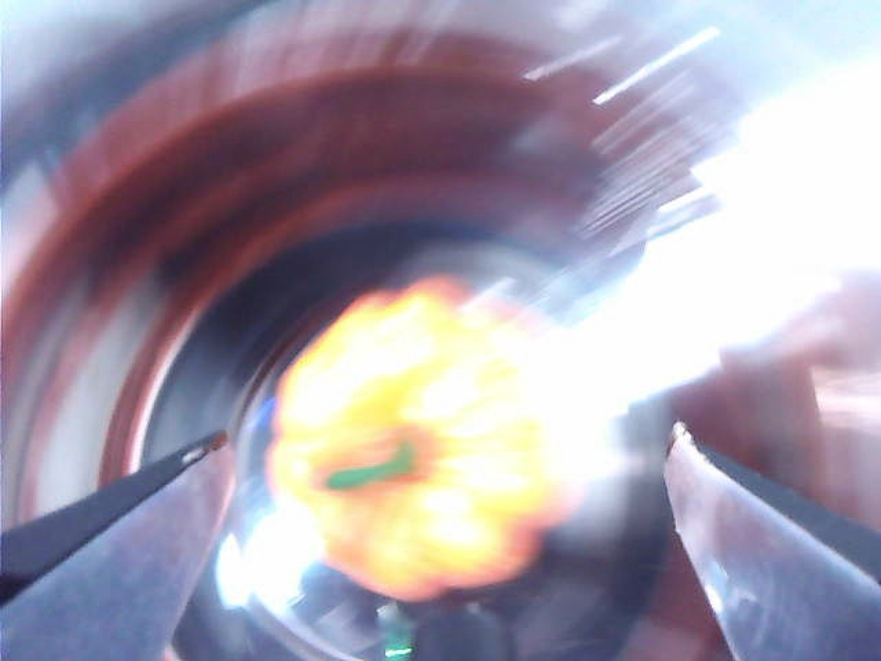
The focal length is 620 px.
In the pointing direction, the distance still to close between the jaws and the orange pumpkin at (415, 470) is 0.012 m.
For a straight-on approach to the orange pumpkin at (415, 470), shift the end effector 0.009 m to the left and 0.013 m down.
